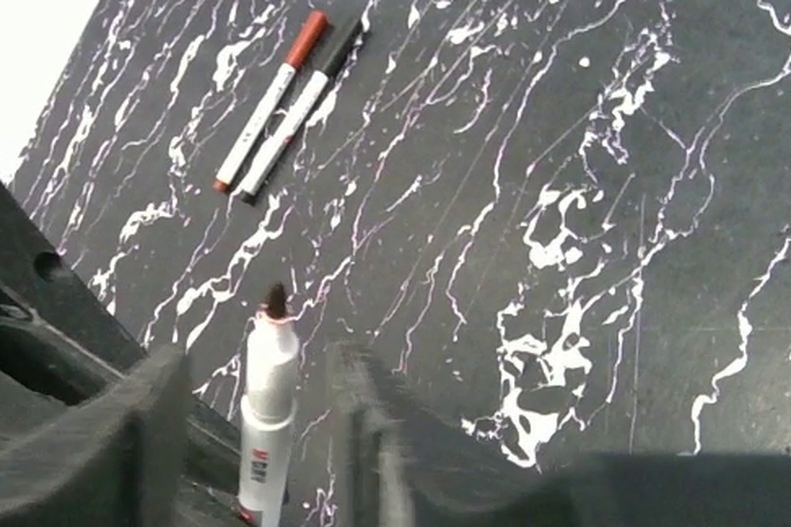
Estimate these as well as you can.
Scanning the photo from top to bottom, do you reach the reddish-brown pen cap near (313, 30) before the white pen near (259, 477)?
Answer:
Yes.
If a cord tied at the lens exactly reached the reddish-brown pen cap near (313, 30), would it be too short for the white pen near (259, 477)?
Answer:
No.
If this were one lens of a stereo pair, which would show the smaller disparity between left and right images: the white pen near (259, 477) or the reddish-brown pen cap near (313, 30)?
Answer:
The reddish-brown pen cap.
